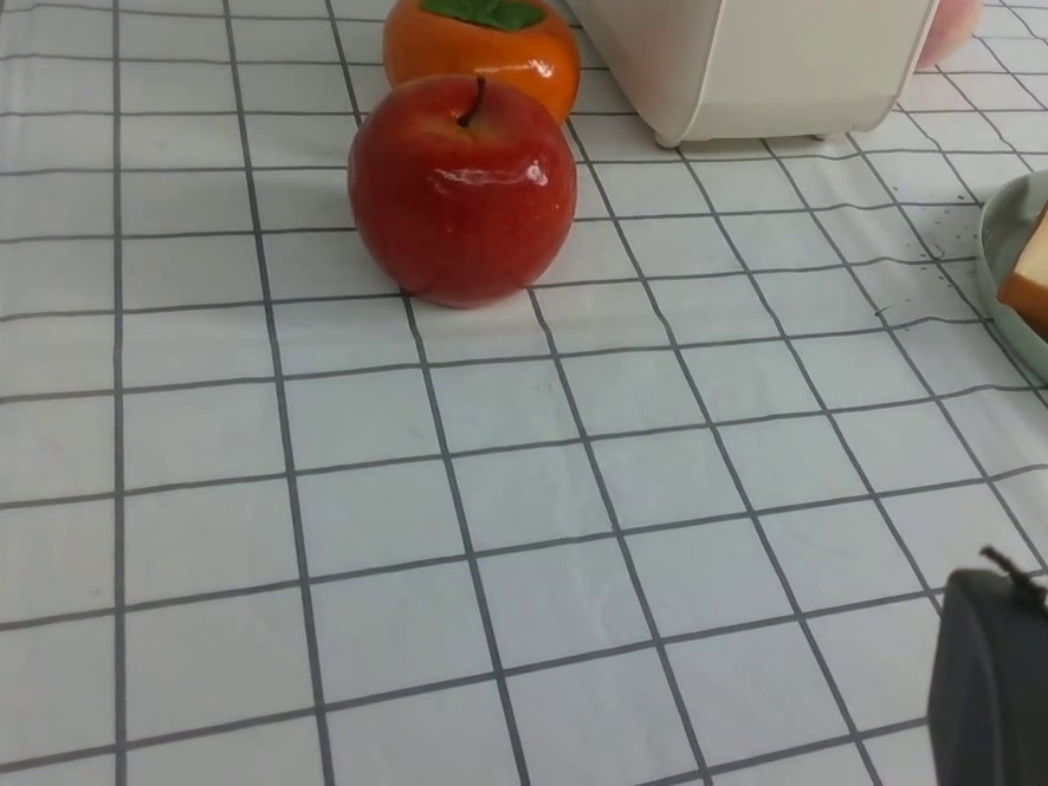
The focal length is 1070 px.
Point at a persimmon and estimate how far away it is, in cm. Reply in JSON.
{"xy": [483, 34], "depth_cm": 42.8}
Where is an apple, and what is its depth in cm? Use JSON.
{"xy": [463, 190], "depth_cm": 35.4}
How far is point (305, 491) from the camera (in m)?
0.328
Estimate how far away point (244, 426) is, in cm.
34.1
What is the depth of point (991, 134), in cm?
58.6
